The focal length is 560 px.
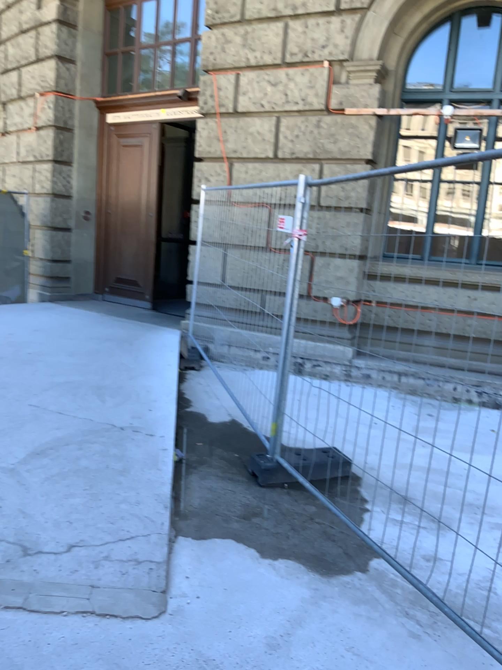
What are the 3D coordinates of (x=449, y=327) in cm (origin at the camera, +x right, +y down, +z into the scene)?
(82, -2, 232)

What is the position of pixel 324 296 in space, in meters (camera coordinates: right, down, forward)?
(0.41, -0.21, 3.19)

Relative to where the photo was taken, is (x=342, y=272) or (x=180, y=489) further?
(x=180, y=489)

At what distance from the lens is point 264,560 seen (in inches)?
109

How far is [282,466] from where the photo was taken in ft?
12.6

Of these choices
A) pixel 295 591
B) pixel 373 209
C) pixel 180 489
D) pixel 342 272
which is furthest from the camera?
pixel 180 489

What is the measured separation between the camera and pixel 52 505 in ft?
9.80

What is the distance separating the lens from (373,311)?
9.11 feet

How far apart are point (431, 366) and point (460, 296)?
337 mm

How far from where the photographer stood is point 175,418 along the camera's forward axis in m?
4.54

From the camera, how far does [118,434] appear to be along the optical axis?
156 inches

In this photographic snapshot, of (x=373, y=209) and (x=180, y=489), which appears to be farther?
(x=180, y=489)

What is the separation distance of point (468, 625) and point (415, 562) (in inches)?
29.8

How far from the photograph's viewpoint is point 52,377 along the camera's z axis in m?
4.92

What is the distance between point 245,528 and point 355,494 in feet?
2.79

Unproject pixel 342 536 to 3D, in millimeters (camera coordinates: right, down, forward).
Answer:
(497, 1117, 3078)

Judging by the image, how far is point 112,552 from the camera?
104 inches

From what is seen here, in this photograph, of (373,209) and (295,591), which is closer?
(295,591)

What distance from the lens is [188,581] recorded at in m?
2.54

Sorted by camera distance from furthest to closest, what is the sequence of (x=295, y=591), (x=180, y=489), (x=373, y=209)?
(x=180, y=489) > (x=373, y=209) > (x=295, y=591)

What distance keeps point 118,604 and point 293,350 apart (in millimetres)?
1828

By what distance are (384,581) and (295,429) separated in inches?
77.7

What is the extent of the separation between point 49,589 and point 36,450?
138 cm
